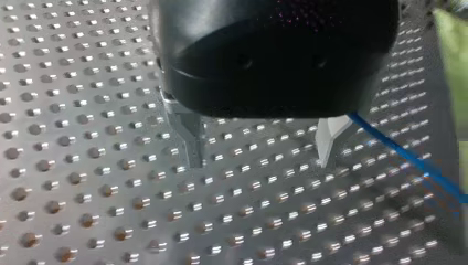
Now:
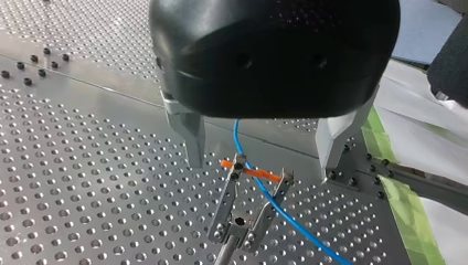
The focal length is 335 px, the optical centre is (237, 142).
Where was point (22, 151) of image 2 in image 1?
out of view
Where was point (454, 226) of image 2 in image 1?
out of view
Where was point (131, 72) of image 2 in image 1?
out of view
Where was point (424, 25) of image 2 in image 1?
out of view
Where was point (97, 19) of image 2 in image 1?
out of view
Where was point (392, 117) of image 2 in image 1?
out of view
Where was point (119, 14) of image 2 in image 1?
out of view
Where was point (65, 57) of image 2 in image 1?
out of view
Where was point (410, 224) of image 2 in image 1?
[454, 54]
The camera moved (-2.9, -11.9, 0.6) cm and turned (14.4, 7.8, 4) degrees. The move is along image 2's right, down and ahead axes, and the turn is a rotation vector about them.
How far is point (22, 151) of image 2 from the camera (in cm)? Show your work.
In image 1: out of view, so can't triangulate
Depth ~ 34.8 cm
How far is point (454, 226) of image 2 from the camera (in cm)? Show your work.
In image 1: out of view, so can't triangulate
Depth ~ 45.4 cm
